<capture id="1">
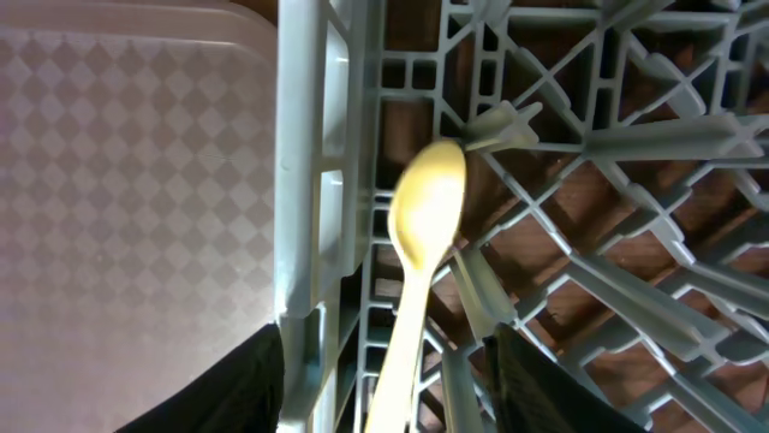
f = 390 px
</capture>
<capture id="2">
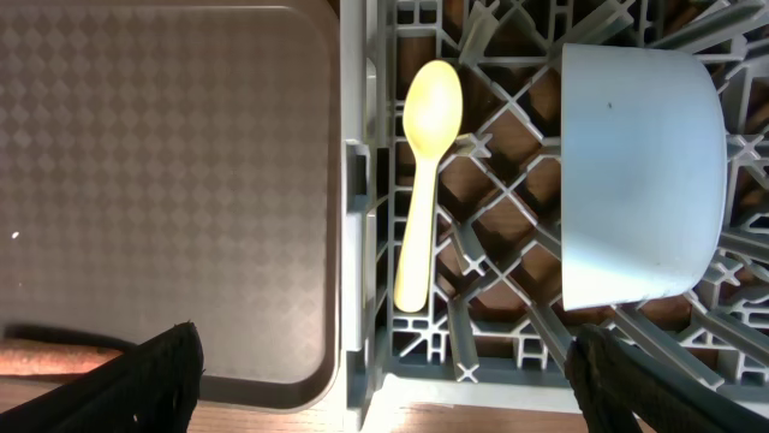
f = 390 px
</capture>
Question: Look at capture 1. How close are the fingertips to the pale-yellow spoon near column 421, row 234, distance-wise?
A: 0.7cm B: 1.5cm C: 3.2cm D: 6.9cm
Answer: D

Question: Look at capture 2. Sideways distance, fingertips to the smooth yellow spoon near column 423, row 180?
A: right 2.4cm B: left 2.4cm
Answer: A

